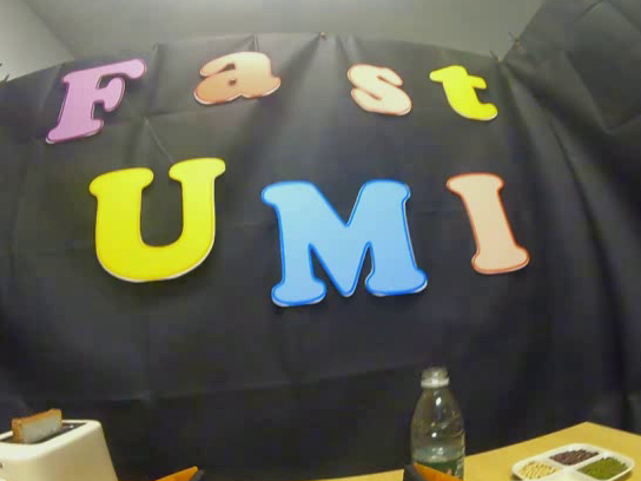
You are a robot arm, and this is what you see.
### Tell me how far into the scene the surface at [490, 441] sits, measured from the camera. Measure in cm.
66.6 centimetres from the camera.

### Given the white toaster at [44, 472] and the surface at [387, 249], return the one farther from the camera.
The surface at [387, 249] is the more distant one.

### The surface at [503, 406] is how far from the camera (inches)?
The surface at [503, 406] sits about 27.3 inches away.

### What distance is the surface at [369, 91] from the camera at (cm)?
Close to 96.8 centimetres.

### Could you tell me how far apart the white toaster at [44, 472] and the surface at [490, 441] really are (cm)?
roughly 81.5 centimetres

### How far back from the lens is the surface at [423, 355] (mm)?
Roughly 733 millimetres from the viewpoint.

